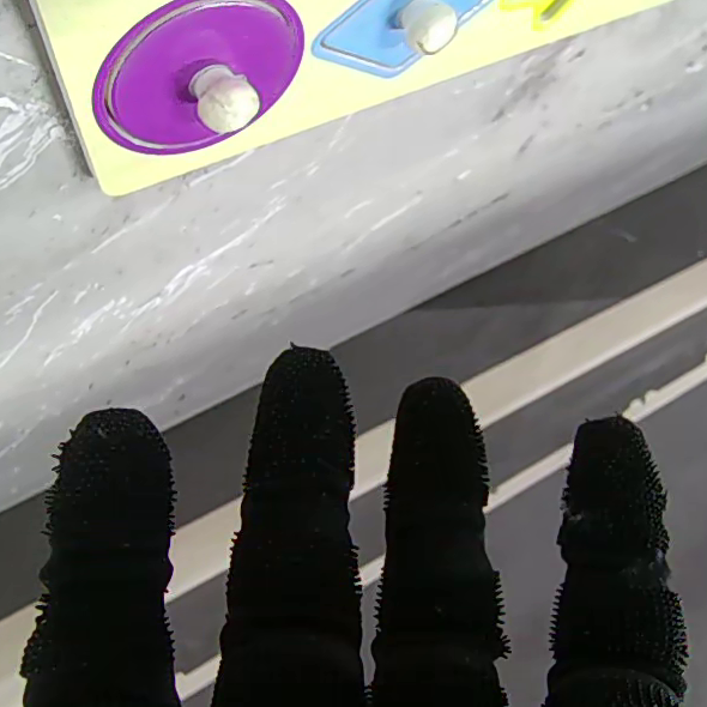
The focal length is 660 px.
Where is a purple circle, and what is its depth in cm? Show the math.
Pixel: (229, 28)
Opposite edges: (105, 133), (290, 7)
Size in pixels = sqrt((290 - 105)**2 + (133 - 7)**2) = 224 px
Real size ~ 4.9 cm
Depth = focal length * real size / size in pixels = 660 * 4.9 / 224 = 14.4 cm
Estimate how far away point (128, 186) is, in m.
0.166
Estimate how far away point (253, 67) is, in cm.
14.9
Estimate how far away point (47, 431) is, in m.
0.328
